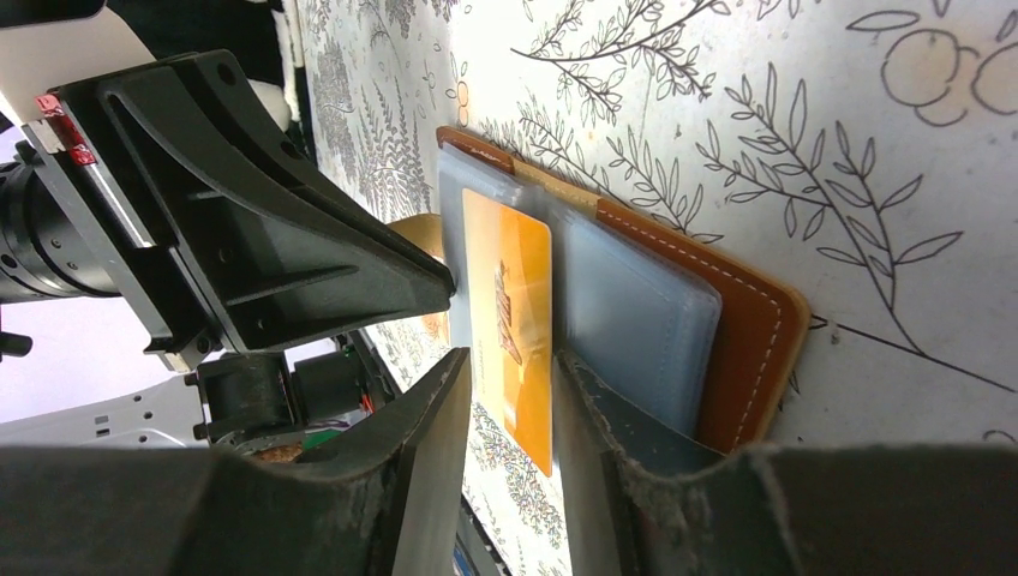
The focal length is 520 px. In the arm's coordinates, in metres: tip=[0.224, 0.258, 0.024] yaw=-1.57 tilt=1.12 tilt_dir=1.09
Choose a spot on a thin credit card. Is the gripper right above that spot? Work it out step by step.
Thin credit card: pixel (507, 237)
Spot straight below the gripper: (537, 349)
Offset right in the picture ≈ -0.016 m
Offset up in the picture ≈ 0.030 m
Picture right, in the arm's axes = (cos(yaw), sin(yaw)) = (cos(-1.57), sin(-1.57)) = (0.001, -1.000)
Picture up, in the arm's axes = (-sin(yaw), cos(yaw)) = (1.000, 0.001)
Move = offset right × picture right + offset up × picture up = -0.016 × (0.001, -1.000) + 0.030 × (1.000, 0.001) = (0.030, 0.016) m
Target = tip + move = (0.224, 0.258) + (0.030, 0.016) = (0.254, 0.274) m
Length of the move = √(0.030² + 0.016²) = 0.034 m
Lined up (within 0.02 m)? 0.034 ≥ 0.02, so no
